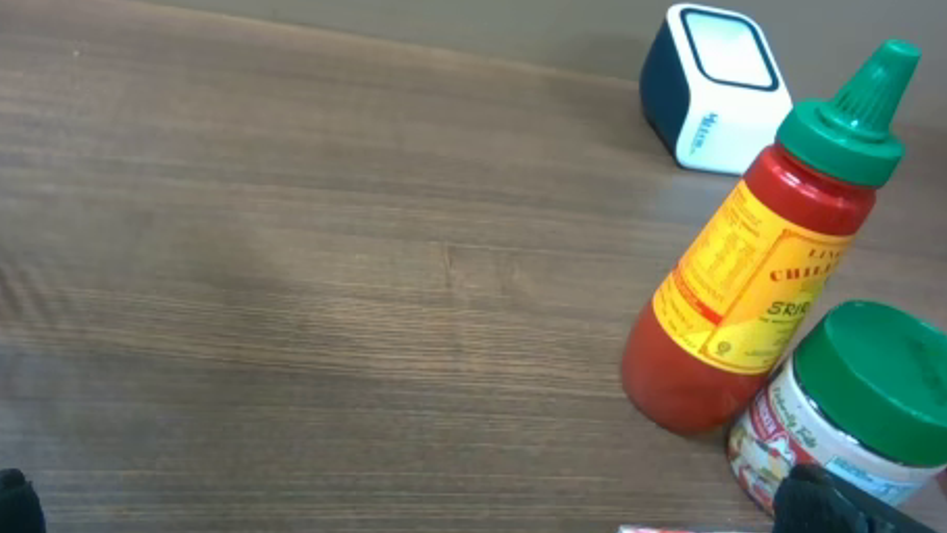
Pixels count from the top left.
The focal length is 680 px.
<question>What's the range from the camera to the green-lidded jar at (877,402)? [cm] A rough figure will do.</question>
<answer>24 cm</answer>
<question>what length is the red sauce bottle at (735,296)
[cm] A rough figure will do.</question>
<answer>18 cm</answer>
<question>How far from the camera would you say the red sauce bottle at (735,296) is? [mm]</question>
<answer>270 mm</answer>
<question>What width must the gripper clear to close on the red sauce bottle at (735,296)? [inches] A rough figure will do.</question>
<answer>2 in</answer>
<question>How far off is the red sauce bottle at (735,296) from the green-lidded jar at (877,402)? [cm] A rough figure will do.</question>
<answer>6 cm</answer>
